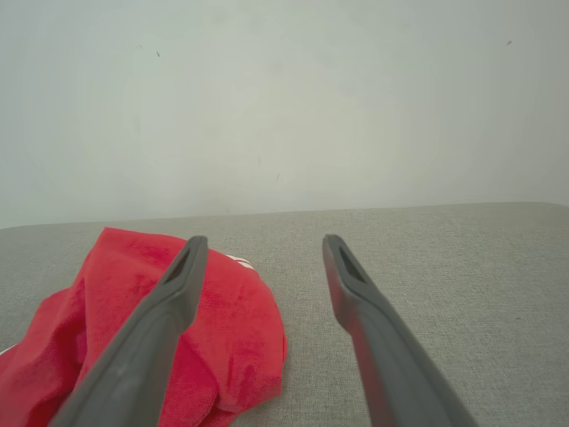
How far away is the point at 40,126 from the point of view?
558 mm

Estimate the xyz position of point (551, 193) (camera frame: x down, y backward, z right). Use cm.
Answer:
(-3.5, -51.2, 47.4)

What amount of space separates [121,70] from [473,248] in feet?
1.950

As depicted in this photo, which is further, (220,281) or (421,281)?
(421,281)

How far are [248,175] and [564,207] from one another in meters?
0.489

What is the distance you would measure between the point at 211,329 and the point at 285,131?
40.2 centimetres

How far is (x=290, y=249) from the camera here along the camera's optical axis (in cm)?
32.6

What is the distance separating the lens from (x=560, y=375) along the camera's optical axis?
0.184m

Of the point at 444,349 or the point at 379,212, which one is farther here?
the point at 379,212

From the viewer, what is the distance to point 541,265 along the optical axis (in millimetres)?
275

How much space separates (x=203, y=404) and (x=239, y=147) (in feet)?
1.455

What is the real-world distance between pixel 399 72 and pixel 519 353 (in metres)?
0.407

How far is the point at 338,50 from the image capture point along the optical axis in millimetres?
449

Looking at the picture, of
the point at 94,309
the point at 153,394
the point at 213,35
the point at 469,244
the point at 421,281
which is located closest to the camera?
the point at 153,394

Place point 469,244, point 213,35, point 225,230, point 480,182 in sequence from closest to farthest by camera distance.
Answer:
1. point 469,244
2. point 225,230
3. point 213,35
4. point 480,182

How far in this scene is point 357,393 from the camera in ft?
0.609

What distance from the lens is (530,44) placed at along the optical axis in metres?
0.417

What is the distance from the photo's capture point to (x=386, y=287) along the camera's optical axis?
26.1 cm

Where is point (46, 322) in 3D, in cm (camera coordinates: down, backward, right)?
(6.3, -16.0, -13.8)

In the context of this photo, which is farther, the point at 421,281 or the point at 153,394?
the point at 421,281

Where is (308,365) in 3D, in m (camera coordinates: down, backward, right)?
(0.107, -0.204, 0.017)

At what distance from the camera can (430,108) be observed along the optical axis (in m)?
0.472

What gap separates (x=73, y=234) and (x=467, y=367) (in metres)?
0.502
